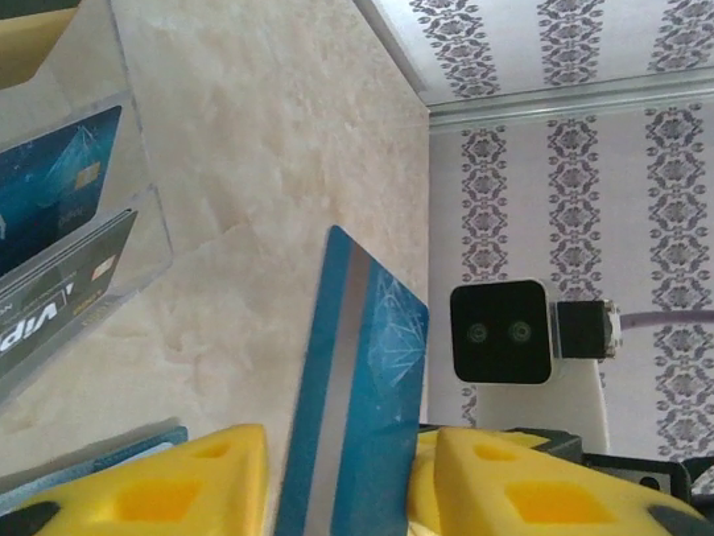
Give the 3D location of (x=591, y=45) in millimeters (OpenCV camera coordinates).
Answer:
(300, -284, 659)

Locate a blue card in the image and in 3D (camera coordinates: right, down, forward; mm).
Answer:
[357,338], at (0, 15, 110)

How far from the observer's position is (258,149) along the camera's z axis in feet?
1.138

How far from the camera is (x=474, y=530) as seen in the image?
0.231 ft

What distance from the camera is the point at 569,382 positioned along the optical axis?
0.205m

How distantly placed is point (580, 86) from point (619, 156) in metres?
0.118

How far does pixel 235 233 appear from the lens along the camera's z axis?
322mm

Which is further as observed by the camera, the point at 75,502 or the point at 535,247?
the point at 535,247

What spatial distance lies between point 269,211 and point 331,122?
13.8 centimetres

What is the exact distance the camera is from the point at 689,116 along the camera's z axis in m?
0.731

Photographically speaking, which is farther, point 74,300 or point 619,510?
point 74,300

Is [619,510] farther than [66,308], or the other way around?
[66,308]

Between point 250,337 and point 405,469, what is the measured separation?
0.737 ft

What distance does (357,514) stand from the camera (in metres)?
0.106

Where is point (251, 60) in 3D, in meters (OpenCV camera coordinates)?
(-0.070, -0.137, 0.339)

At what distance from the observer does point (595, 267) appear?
0.756m

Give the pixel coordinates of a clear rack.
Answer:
[147,178]

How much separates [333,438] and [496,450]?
0.033 metres

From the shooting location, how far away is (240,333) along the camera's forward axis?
0.326 meters
